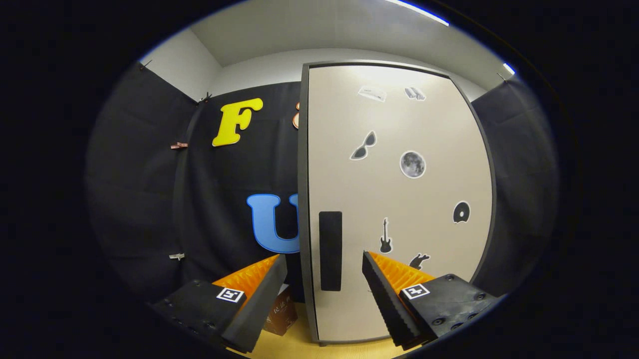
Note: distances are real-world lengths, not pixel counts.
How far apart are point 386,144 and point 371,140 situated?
0.073ft

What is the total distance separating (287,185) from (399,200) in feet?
1.69

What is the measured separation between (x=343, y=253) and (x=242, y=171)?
2.073 feet

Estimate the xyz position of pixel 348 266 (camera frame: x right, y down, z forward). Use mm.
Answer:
(35, 129, 202)

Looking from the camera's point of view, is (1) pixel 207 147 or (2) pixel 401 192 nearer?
(2) pixel 401 192

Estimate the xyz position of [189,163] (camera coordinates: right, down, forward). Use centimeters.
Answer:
(-76.5, -14.6, 69.3)

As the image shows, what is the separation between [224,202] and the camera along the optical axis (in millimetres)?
658

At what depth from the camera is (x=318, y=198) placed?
21.8 centimetres

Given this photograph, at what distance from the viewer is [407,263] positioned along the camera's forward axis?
0.629 ft

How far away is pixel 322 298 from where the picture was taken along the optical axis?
0.653ft

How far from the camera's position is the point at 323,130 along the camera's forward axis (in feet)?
0.75

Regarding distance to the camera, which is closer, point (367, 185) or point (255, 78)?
point (367, 185)

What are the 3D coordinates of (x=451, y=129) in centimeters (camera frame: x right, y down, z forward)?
(21.9, -11.2, 20.0)

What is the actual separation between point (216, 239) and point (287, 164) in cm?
54.0

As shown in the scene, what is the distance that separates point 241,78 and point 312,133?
116.3cm

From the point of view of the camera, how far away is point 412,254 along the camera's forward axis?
0.19m

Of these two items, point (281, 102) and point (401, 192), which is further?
point (281, 102)

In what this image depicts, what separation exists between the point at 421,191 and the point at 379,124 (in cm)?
12.6

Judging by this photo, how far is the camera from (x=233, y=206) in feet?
2.14

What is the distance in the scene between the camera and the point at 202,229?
643mm

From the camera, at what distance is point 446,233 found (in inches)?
7.34
